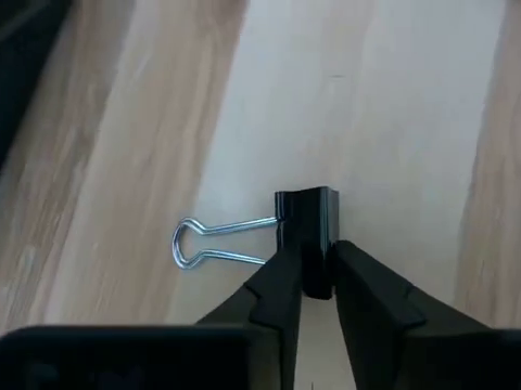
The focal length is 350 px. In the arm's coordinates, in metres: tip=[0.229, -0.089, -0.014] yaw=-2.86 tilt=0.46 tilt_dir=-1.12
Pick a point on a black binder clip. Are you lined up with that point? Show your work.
Black binder clip: at (305, 234)
Spot straight below the gripper: (320, 259)
Gap right in the picture ≈ -0.005 m
Gap up in the picture ≈ 0.009 m
Picture right, in the arm's axes = (cos(yaw), sin(yaw)) = (cos(-2.86), sin(-2.86)) = (-0.961, -0.278)
Picture up, in the arm's axes = (-sin(yaw), cos(yaw)) = (0.278, -0.961)
Move = gap right × picture right + gap up × picture up = -0.005 × (-0.961, -0.278) + 0.009 × (0.278, -0.961) = (0.007, -0.007) m
New position = tip + move = (0.229, -0.089) + (0.007, -0.007) = (0.236, -0.096) m
Distance to move = √(0.007² + (-0.007)²) = 0.010 m
Lined up (within 0.02 m)? 0.010 < 0.02, so yes
